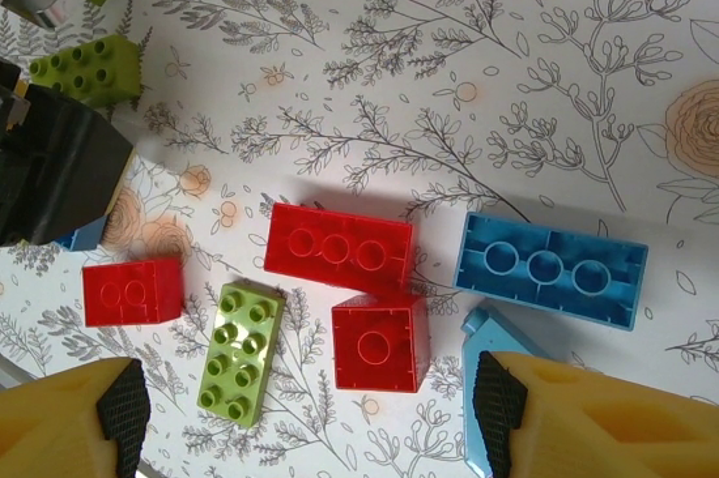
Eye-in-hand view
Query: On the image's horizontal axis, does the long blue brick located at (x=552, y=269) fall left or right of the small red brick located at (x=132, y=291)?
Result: Right.
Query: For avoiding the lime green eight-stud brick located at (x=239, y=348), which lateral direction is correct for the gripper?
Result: Right.
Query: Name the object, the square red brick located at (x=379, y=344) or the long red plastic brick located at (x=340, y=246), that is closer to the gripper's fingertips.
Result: The square red brick.
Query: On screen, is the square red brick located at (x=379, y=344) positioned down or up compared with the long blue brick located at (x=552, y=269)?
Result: Down.
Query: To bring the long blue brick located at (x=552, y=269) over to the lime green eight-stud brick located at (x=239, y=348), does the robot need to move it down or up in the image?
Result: Down.
